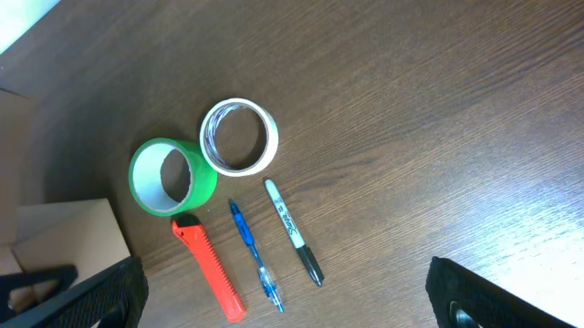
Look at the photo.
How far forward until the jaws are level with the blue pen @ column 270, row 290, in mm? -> approximately 185 mm
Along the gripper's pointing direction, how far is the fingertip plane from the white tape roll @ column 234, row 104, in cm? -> approximately 27.3 cm
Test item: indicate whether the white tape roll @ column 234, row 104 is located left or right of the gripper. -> left
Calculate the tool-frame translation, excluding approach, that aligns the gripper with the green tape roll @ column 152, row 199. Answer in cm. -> left 16.7 cm; down 11.7 cm
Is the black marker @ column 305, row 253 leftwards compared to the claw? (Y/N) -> N
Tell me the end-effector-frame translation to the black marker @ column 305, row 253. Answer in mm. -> right 17 mm; down 166 mm; forward 195 mm
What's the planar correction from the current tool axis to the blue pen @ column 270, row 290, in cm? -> left 2.4 cm; down 21.3 cm
